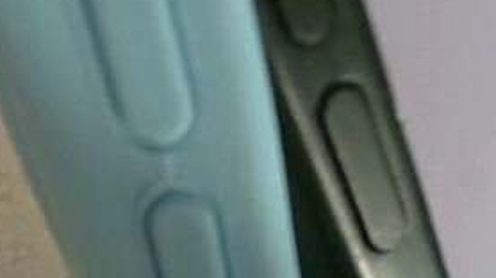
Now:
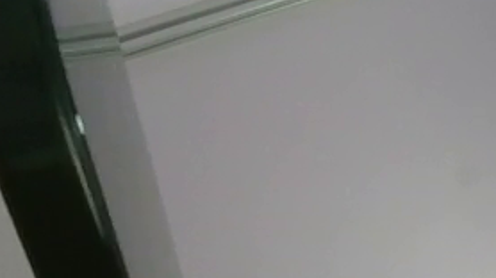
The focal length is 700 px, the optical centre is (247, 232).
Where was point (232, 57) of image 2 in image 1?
out of view
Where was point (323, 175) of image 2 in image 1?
out of view
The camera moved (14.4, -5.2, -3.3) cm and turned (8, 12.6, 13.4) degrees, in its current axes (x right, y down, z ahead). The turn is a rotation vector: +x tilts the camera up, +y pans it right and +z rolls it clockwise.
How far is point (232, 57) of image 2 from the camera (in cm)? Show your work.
Same point in image 1: out of view, so can't triangulate
Depth by eye ~ 83.7 cm
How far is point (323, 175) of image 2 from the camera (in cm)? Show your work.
Same point in image 1: out of view, so can't triangulate
Depth by eye ~ 81.4 cm
